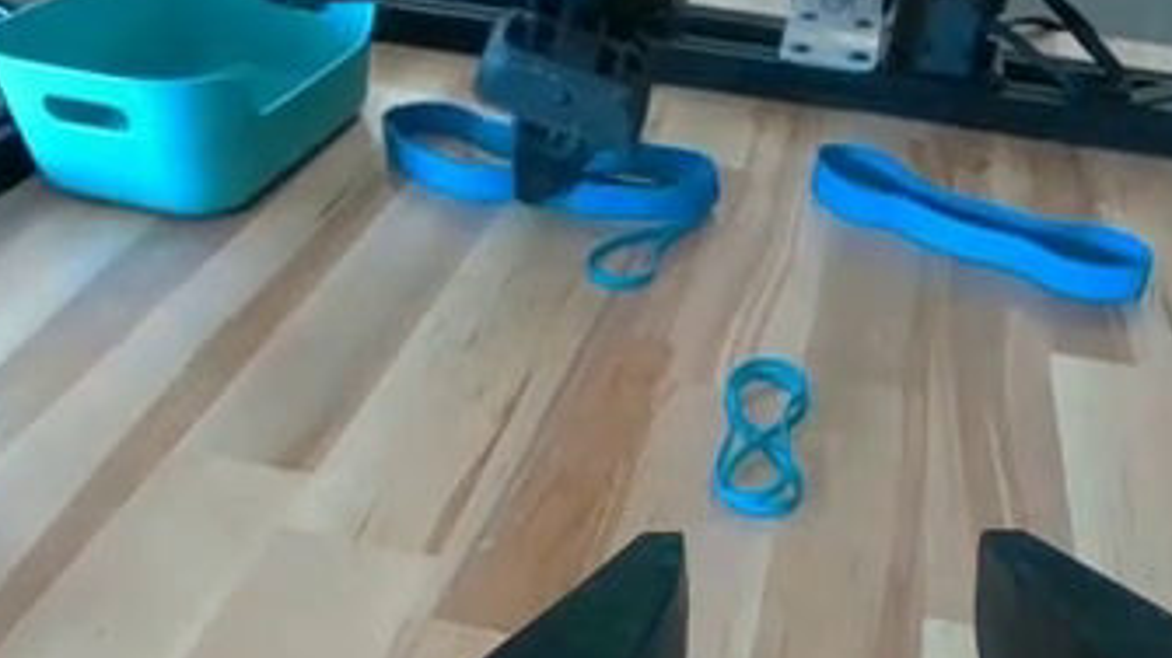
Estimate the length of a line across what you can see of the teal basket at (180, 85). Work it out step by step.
Real span ≈ 15.7 cm
Edges: (30, 149), (373, 6)
Span in pixels = √((373 - 30)² + (149 - 6)²) = 372 px
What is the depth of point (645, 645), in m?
0.081
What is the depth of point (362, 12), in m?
0.506
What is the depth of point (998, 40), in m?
0.570
